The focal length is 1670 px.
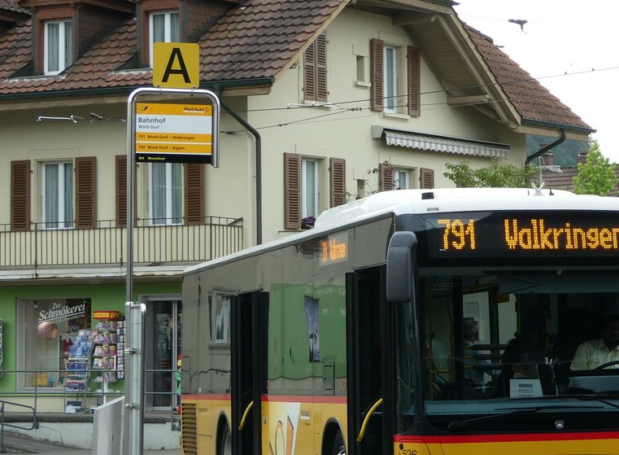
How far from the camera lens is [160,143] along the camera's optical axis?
13.3m

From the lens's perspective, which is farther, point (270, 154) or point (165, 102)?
point (270, 154)

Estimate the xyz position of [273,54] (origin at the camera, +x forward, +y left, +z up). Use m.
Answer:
(34.87, 0.75, 3.60)

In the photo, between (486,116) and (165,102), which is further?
(486,116)

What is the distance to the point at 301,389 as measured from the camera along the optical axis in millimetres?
16124

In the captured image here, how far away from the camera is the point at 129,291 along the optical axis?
1280 centimetres

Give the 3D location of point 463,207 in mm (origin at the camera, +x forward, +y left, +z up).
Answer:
(13167, -1214, 161)

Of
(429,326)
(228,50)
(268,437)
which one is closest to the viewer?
(429,326)

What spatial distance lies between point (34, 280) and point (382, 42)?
9.83 meters

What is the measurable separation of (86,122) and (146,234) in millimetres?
3337

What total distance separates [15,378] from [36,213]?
12.7 ft

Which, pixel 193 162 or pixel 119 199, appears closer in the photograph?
pixel 193 162

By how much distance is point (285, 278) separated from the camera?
16.9m

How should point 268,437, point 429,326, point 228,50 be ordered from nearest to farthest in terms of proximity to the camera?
1. point 429,326
2. point 268,437
3. point 228,50

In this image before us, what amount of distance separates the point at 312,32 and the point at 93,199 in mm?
6499

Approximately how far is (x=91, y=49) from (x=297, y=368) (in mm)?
23381

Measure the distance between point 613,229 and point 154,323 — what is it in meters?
25.1

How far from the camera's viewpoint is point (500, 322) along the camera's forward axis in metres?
12.8

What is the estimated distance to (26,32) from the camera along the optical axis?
133 feet

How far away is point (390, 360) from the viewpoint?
43.2 feet

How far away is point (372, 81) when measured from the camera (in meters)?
39.2

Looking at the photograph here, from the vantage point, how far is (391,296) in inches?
485

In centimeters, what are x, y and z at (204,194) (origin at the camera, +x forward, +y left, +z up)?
(3611, 227, 72)
